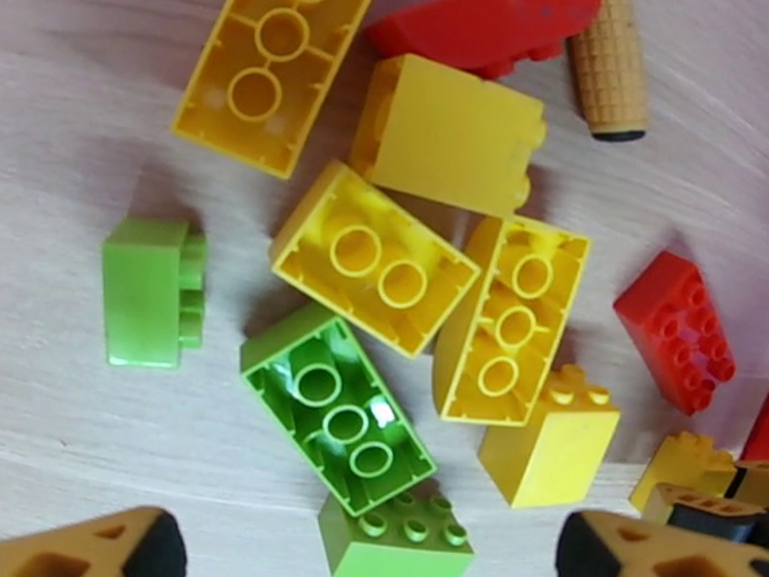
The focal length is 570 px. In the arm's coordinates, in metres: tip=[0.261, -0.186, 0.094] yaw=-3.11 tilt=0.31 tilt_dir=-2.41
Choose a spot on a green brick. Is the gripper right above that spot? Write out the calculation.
Green brick: pixel (334, 408)
Going straight down, the gripper lands at: (314, 374)
Gap right in the image ≈ 0.006 m
Gap up in the image ≈ -0.011 m
Image right, in the arm's axes = (cos(yaw), sin(yaw)) = (cos(-3.11), sin(-3.11)) = (-1.000, -0.032)
Image up, in the arm's axes = (-sin(yaw), cos(yaw)) = (0.032, -1.000)
Move = gap right * image right + gap up * image up = 0.006 * (-1.000, -0.032) + (-0.011) * (0.032, -1.000) = (-0.006, 0.011) m
Target = tip + move = (0.261, -0.186) + (-0.006, 0.011) = (0.255, -0.175) m
Distance to move = sqrt((-0.006)^2 + 0.011^2) = 0.013 m
Lined up (within 0.02 m)? 0.013 < 0.02, so yes
